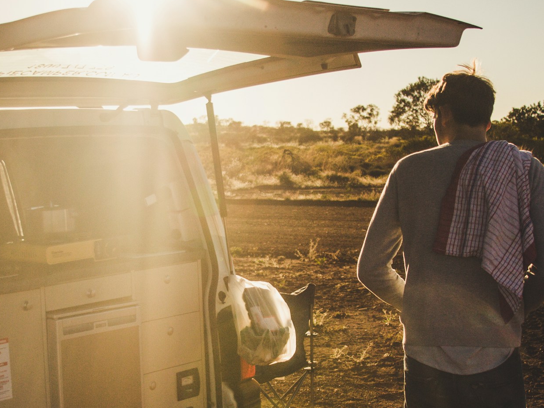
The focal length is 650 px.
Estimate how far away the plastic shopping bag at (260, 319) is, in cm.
286.9
